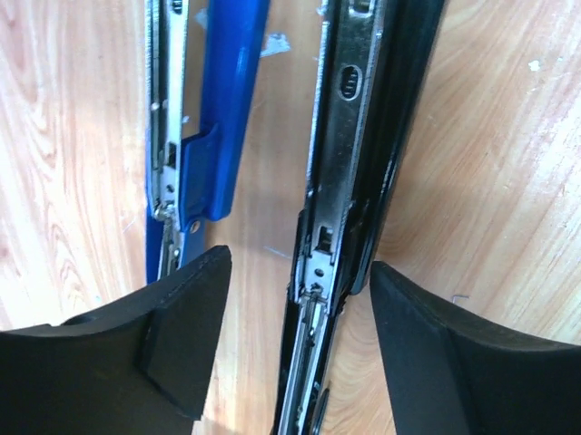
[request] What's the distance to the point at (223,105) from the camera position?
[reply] 0.141 m
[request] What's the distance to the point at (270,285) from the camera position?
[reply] 0.189 m
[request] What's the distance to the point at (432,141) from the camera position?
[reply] 0.126 m
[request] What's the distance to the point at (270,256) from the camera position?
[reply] 0.180 m
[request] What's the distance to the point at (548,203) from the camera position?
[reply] 0.120 m
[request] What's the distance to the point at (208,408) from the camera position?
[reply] 0.275 m
